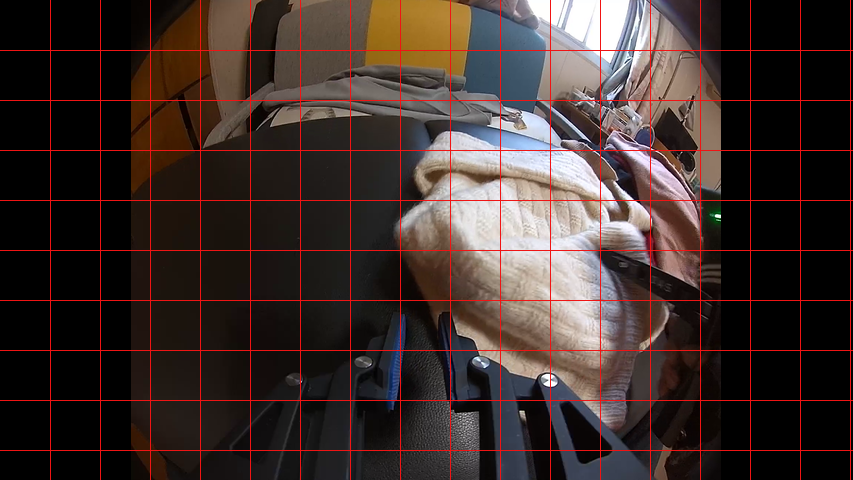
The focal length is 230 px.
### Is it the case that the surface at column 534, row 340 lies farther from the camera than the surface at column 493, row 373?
Yes

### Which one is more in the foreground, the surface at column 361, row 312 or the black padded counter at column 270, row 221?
surface at column 361, row 312

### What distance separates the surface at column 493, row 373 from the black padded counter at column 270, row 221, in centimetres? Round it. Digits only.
24

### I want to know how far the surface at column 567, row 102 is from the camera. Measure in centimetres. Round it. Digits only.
91

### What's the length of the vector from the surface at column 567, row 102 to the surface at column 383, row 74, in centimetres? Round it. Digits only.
112

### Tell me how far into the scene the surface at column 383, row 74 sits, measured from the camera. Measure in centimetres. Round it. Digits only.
57

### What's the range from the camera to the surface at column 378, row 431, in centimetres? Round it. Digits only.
12

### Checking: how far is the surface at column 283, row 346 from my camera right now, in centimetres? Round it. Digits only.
14

